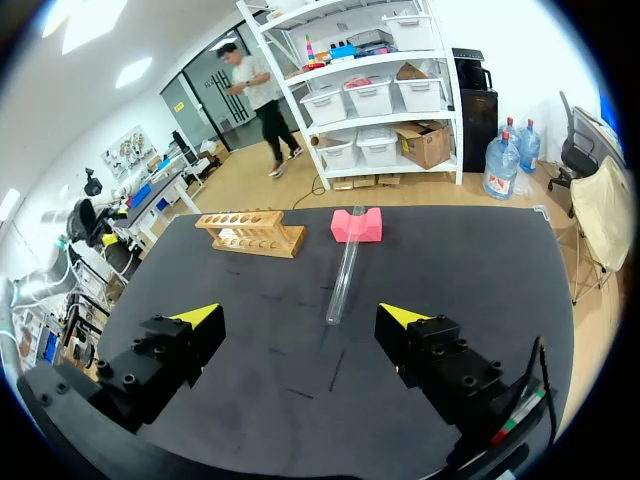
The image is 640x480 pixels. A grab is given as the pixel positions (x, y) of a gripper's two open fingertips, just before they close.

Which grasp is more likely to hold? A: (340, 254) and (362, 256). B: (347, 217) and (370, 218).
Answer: A

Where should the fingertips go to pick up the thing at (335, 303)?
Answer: [[338, 255], [388, 237]]

